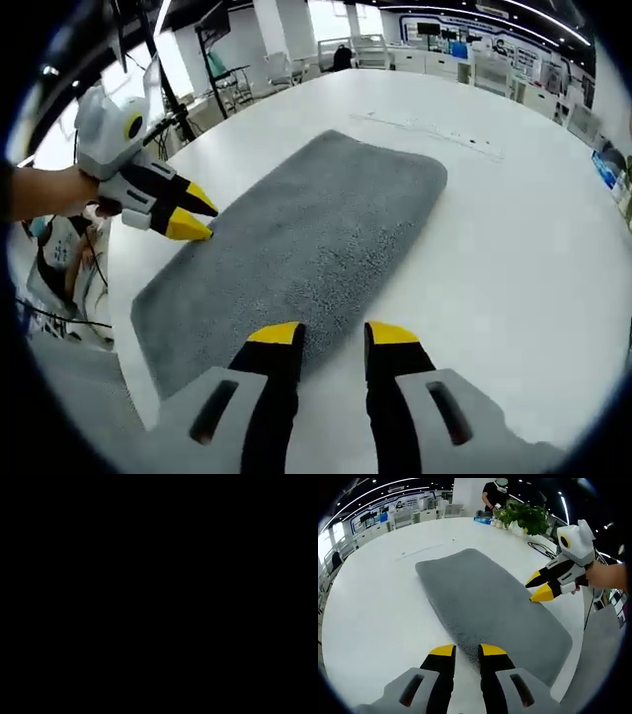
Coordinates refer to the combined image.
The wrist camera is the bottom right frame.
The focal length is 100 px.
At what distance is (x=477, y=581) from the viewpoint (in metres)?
0.201

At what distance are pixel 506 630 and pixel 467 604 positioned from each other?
7.2 centimetres

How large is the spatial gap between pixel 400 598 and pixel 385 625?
64 mm

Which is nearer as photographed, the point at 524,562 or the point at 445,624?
the point at 445,624

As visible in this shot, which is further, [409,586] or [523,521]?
[523,521]

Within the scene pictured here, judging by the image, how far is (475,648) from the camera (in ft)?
0.410

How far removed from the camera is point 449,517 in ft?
6.395

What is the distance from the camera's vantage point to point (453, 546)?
0.332 metres

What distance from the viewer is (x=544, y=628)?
15.1 centimetres

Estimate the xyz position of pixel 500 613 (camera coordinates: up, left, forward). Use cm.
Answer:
(-2.5, -4.5, 16.1)

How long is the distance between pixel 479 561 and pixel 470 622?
0.158 m

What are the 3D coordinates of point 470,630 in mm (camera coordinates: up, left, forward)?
(-45, 2, 140)

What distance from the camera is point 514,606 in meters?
0.174

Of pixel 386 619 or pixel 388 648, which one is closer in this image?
pixel 388 648

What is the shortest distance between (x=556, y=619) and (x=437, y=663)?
23.3cm

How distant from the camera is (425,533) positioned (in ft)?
1.371

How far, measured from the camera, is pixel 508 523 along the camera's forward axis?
1.915ft
